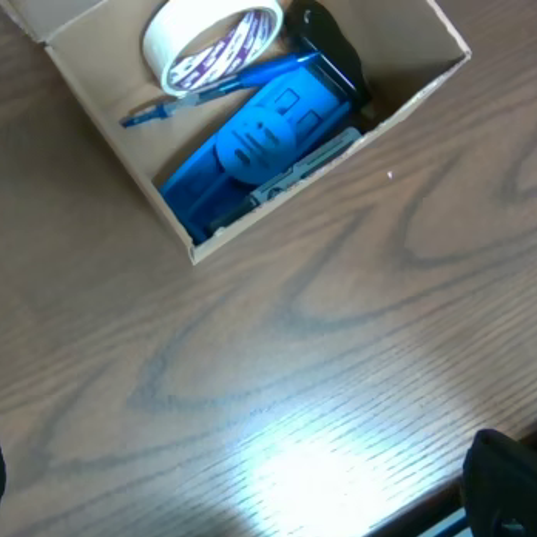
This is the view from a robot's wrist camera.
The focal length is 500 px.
Input: Would the part of the box near (412, 48) be in the half of this photo touching the neighbouring image if the neighbour went on the right?
Output: yes
Input: Which side of the box near (412, 48) do I nudge, right or left, so it ends up farther from the middle of the image?
Output: left
Input: In a per-half count of items, which half's total, left or right, does the tape roll near (175, 68) add to?
Output: left
